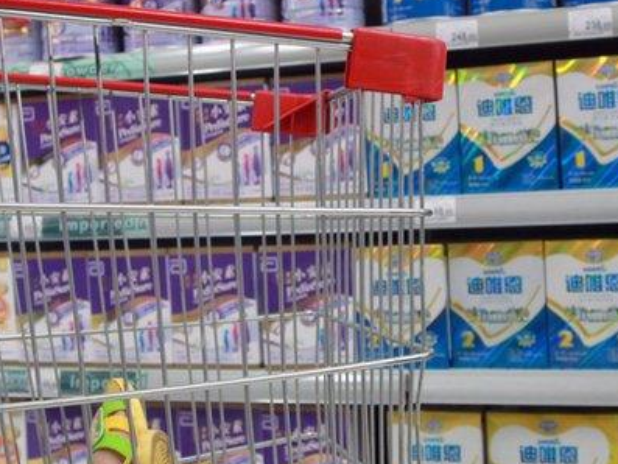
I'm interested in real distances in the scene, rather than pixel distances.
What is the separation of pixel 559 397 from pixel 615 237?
1.43 ft

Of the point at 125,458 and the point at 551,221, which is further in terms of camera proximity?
the point at 551,221

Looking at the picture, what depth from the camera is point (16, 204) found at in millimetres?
836

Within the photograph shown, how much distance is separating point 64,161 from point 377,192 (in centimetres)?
109

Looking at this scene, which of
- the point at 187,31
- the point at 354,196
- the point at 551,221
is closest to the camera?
the point at 187,31

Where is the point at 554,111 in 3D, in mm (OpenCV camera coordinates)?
(433, -214, 1969)

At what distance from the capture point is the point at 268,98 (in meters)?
1.35

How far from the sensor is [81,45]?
216 centimetres

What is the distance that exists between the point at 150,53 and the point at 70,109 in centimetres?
25

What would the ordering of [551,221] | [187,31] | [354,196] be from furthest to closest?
[551,221]
[354,196]
[187,31]

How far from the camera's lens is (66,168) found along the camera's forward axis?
211 cm

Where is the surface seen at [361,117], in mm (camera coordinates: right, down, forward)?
(53, -120, 1126)

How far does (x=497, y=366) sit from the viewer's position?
1999 mm

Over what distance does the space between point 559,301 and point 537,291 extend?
0.13 feet

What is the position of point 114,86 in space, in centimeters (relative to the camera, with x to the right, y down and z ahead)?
(-25, -19, 134)

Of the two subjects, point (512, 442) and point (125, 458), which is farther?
point (512, 442)

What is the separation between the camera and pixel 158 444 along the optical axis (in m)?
0.93

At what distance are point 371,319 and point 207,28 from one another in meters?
0.46

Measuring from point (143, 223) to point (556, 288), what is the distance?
2.48 feet

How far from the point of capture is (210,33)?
93 cm

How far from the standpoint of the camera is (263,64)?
1.99m

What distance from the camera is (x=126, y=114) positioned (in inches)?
80.9

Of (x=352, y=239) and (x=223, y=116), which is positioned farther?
(x=223, y=116)
